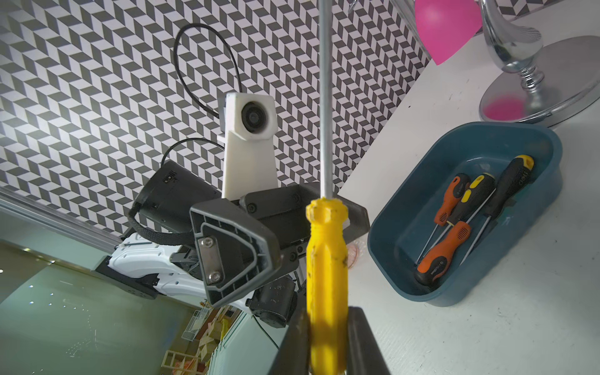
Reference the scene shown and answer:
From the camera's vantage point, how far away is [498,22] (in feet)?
0.846

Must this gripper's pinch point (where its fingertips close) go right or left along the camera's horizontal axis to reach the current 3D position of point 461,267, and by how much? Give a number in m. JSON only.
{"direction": "right", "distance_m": 0.149}

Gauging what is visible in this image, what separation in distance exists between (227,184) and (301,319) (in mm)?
123

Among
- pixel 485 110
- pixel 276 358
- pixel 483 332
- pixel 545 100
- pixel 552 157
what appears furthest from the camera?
pixel 485 110

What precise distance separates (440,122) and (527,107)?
0.152 metres

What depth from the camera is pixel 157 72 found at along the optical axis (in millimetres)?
469

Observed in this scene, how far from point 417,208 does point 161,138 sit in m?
0.597

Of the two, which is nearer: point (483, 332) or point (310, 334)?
point (310, 334)

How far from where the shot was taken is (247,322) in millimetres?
649

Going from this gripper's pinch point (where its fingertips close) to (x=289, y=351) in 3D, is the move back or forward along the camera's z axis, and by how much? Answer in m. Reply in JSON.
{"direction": "back", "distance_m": 0.029}

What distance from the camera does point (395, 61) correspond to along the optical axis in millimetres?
615

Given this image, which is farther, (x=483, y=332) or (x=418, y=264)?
(x=418, y=264)

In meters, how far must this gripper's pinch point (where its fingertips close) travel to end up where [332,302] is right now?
0.030

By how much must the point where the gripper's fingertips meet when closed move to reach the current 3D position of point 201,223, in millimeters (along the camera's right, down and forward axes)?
(-80, -34, 44)

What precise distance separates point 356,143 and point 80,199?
734mm

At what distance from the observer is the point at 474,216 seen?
28.9 cm

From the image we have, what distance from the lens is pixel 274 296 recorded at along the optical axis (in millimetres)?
377

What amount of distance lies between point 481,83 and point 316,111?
370 millimetres

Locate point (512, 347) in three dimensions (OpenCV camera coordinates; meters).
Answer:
(0.196, 0.141, 0.206)

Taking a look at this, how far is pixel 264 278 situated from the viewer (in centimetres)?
11.2

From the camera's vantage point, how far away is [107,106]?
1.515 ft

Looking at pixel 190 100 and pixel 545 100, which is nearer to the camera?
pixel 545 100

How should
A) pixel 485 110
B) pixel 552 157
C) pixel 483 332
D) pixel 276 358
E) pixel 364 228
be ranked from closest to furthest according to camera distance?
pixel 276 358, pixel 364 228, pixel 552 157, pixel 483 332, pixel 485 110

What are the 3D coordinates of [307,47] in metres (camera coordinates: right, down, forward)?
(-0.018, -0.360, 0.541)

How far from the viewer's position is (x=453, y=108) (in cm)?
43.3

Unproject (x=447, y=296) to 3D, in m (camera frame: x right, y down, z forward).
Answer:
(0.151, 0.106, 0.237)

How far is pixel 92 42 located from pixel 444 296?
737 mm
